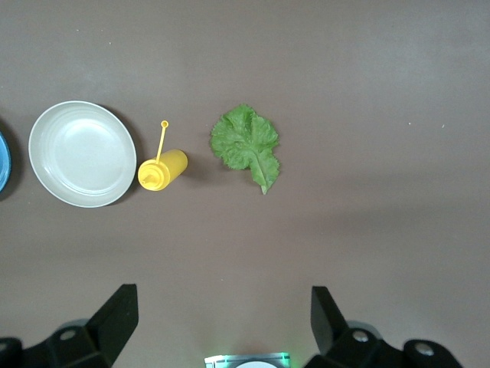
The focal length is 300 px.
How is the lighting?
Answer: Soft and somewhat dim
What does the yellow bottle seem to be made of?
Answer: Plastic
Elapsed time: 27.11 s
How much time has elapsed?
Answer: The elapsed time is 27.11 s.
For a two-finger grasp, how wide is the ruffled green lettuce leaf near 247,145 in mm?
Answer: The real-world width of the ruffled green lettuce leaf near 247,145 is close to 144 mm.
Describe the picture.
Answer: A white plate, a yellow bottle, a green leaf and part of a blue object lie on a grey-brown surface, with black gripper parts at the bottom edge.
